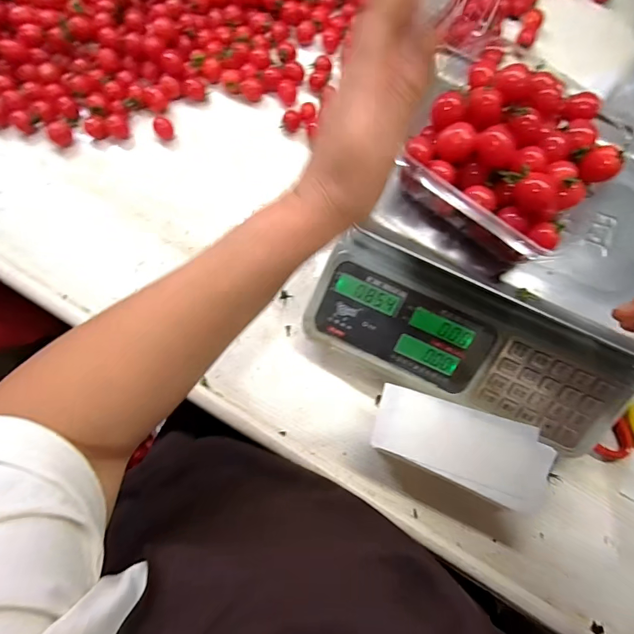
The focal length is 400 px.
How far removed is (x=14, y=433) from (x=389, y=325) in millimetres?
316

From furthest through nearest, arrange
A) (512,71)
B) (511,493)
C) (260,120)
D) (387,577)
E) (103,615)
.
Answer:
1. (260,120)
2. (511,493)
3. (512,71)
4. (387,577)
5. (103,615)

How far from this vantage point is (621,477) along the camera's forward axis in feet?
1.456

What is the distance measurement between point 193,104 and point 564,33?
612mm

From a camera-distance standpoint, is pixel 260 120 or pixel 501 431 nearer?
pixel 501 431

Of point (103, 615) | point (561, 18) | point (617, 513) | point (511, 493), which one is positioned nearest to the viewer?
point (103, 615)

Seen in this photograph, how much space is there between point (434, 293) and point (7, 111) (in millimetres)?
568

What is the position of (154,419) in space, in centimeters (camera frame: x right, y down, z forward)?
(-11.1, 7.1, 27.4)

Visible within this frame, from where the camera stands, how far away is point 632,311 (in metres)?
0.275

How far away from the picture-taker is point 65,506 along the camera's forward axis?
0.684 feet

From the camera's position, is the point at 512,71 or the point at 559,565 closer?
the point at 512,71

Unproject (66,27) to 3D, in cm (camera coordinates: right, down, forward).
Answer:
(-32.3, -37.2, 51.3)

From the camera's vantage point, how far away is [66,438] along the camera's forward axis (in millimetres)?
231

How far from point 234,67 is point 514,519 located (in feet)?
2.156

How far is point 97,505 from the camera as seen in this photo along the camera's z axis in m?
0.233

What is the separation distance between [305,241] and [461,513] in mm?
353

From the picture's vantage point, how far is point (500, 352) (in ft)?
1.315

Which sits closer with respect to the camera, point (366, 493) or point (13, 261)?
point (366, 493)

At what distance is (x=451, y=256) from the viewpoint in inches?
14.86

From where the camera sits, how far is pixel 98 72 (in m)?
0.523

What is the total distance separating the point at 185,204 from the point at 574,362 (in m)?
0.471

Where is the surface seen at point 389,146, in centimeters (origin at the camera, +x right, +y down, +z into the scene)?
(4.1, -9.7, 22.8)

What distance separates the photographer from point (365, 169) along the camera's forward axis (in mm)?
233
